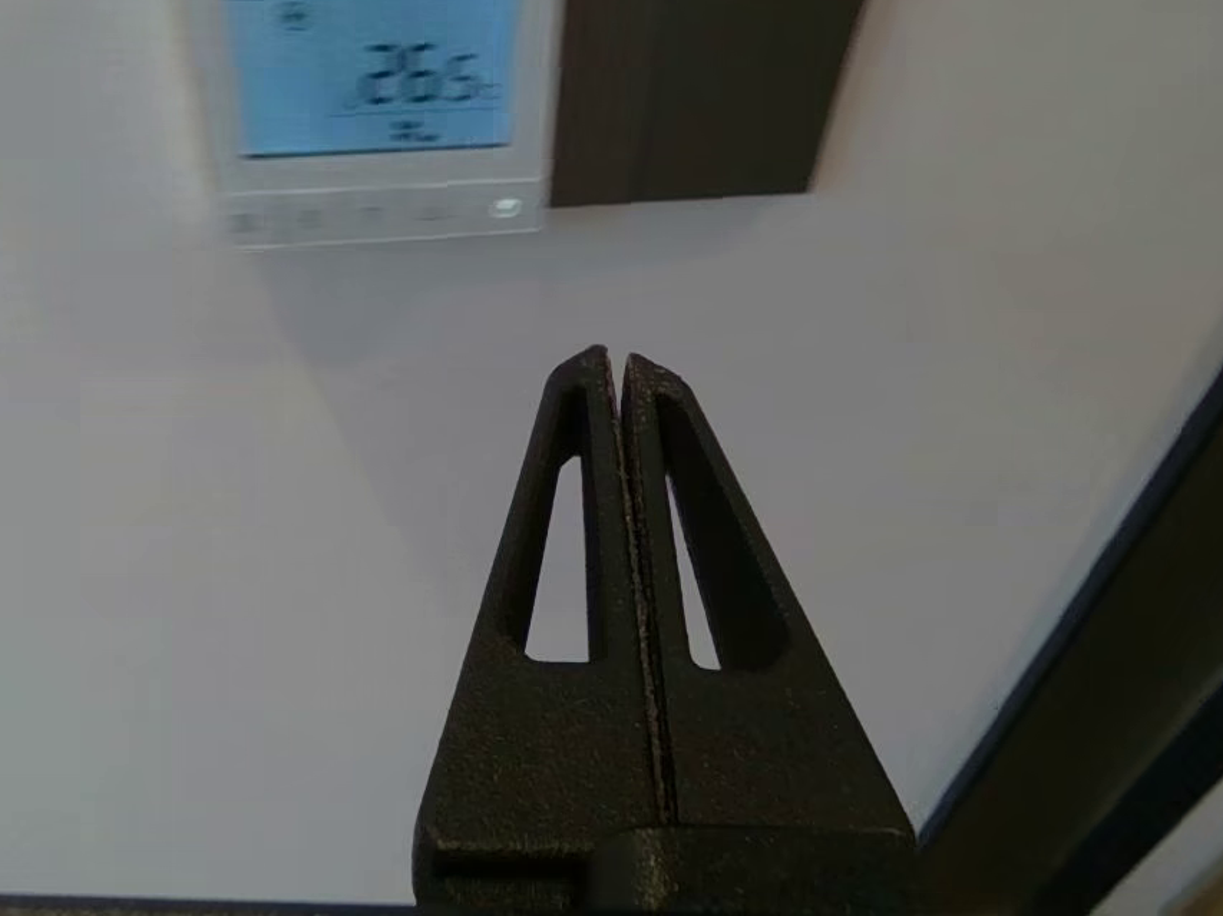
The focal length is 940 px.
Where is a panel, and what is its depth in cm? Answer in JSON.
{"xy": [367, 62], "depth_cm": 21.4}
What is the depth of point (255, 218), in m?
0.229
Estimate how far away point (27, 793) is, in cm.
35.5
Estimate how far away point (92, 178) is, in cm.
23.0
